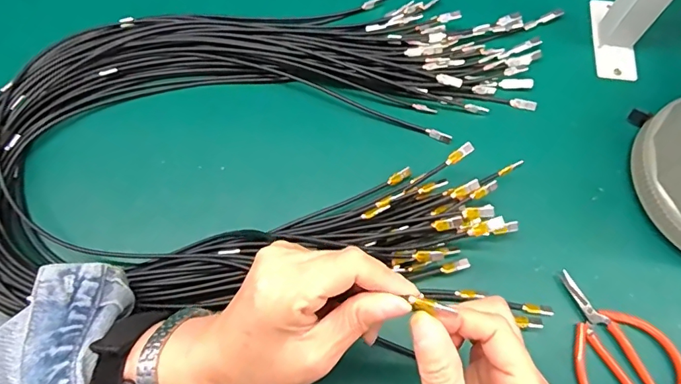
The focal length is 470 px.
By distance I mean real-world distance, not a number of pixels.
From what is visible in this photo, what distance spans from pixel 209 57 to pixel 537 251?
35.3cm

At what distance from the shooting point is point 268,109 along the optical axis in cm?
45.2

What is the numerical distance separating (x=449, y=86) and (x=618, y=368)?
0.27 metres

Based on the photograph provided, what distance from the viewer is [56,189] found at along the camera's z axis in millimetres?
439

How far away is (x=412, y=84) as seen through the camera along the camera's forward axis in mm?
448

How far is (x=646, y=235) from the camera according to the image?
395 millimetres

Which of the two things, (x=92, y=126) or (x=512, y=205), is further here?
(x=92, y=126)

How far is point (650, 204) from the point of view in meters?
0.39

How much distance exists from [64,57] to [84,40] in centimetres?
2.6

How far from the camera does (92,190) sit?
44.1cm

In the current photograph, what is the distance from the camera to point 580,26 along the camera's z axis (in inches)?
18.73

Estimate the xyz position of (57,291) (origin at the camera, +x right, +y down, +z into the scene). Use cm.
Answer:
(-18.1, 6.3, 31.3)

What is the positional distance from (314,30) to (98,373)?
34.4 centimetres

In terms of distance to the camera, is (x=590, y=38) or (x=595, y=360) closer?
(x=595, y=360)

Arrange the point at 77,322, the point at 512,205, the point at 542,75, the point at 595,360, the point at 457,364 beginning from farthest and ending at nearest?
the point at 542,75, the point at 512,205, the point at 595,360, the point at 77,322, the point at 457,364

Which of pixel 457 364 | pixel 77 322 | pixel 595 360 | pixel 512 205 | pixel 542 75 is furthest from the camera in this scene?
pixel 542 75

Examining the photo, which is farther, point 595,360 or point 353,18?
point 353,18

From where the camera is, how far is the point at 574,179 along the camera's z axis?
41.7 centimetres

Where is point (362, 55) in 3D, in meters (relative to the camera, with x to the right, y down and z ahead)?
(0.022, -0.135, 0.456)

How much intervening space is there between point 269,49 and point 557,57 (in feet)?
0.95

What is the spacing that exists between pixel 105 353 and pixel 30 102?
28.9 centimetres

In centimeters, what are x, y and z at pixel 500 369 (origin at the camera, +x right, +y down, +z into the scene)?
(7.7, 8.4, 22.5)

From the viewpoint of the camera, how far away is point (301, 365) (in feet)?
0.76
